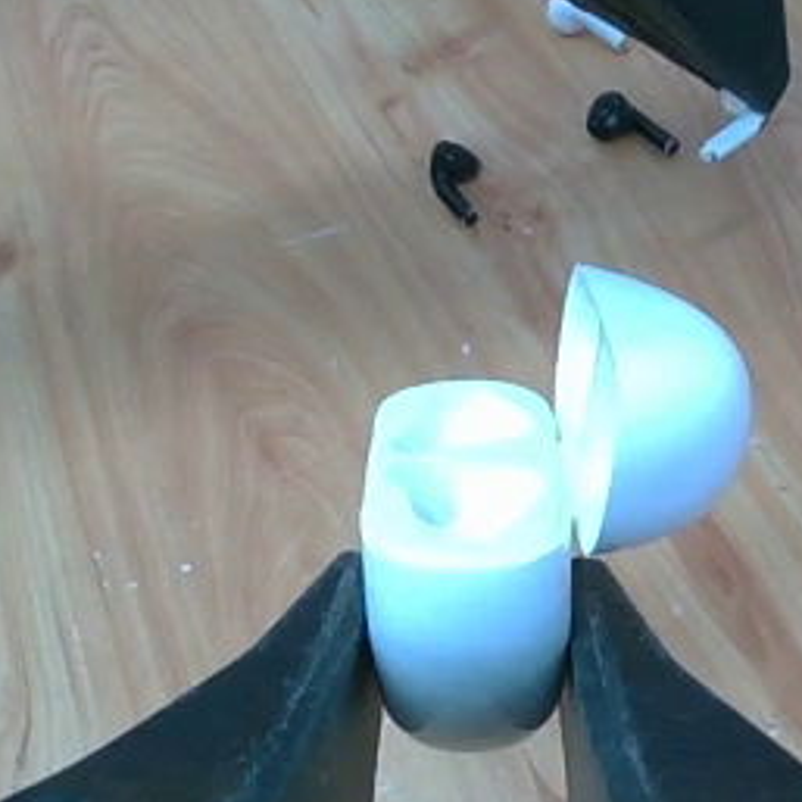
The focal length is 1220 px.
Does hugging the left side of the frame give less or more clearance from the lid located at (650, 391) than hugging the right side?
more

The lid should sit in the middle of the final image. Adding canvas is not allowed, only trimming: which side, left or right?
left

